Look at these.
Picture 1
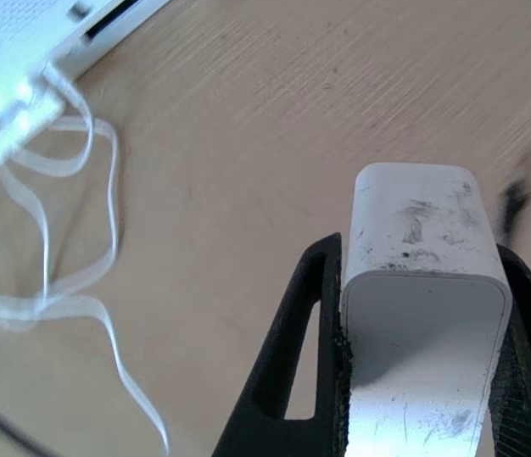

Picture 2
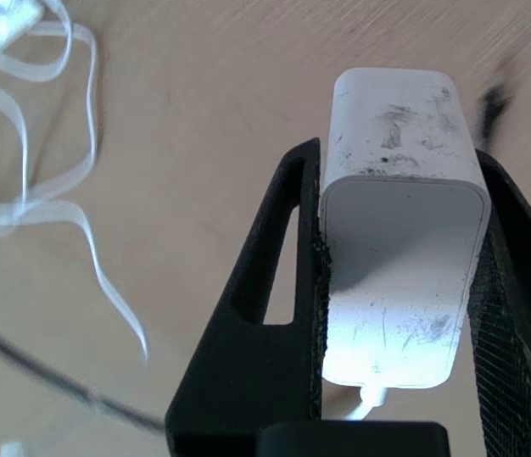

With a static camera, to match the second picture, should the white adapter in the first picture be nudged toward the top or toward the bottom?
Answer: toward the top
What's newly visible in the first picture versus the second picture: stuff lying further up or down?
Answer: up
